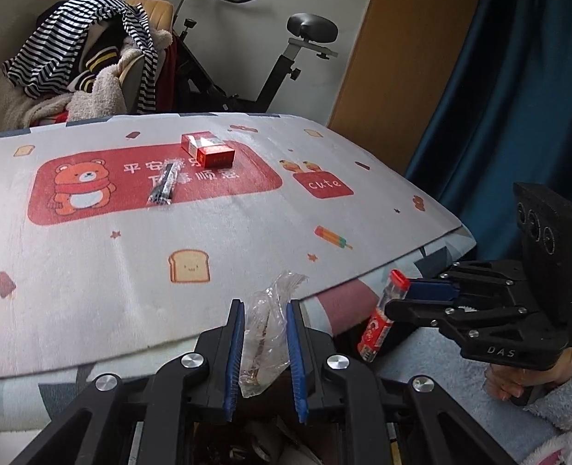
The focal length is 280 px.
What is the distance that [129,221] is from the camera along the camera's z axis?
0.949 ft

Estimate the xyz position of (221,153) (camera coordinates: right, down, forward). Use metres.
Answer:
(-0.100, -0.125, 0.427)

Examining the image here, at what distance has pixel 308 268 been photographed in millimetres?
314

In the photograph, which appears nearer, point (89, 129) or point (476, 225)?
point (89, 129)

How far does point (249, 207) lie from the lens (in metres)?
0.37

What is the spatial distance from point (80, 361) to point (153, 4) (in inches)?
47.14

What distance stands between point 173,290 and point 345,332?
181 millimetres

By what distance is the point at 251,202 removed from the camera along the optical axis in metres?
0.38

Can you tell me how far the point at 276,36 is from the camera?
1135 millimetres

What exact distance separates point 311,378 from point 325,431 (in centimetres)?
43.4

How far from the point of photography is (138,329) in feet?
0.66

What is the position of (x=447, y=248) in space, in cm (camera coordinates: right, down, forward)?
(28.7, 2.8, 44.5)

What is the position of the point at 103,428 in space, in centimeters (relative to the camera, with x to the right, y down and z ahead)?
(-4.3, 4.8, 4.6)

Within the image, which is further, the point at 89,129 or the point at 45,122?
the point at 45,122

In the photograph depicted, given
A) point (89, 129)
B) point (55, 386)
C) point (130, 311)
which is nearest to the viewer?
point (55, 386)

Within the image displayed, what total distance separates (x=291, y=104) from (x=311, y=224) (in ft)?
3.71

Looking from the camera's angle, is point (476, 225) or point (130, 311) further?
point (476, 225)

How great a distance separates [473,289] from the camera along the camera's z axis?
197 millimetres

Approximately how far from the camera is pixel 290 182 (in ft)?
1.49

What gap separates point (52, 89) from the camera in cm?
56.6

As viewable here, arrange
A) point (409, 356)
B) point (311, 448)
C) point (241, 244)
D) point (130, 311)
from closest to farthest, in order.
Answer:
point (130, 311) < point (241, 244) < point (409, 356) < point (311, 448)

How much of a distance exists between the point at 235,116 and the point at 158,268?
0.51 meters

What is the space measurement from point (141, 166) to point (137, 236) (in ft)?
0.53
